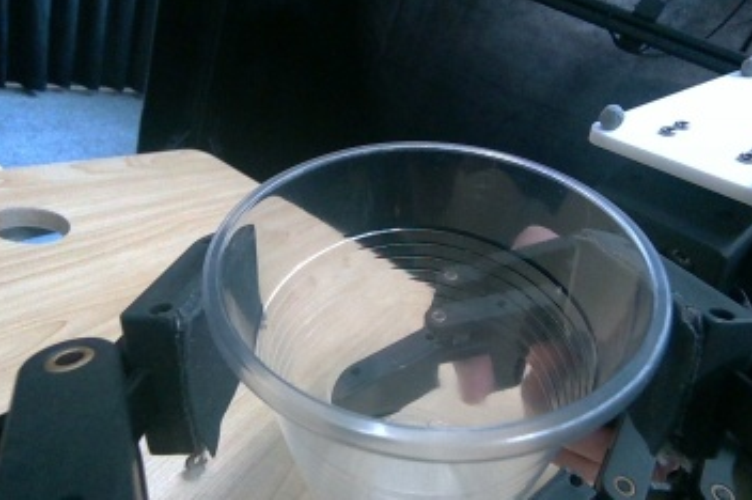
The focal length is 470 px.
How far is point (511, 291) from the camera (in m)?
0.127
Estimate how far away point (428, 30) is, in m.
1.160
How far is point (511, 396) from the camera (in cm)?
12.7
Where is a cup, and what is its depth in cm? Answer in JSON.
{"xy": [439, 293], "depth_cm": 14.2}
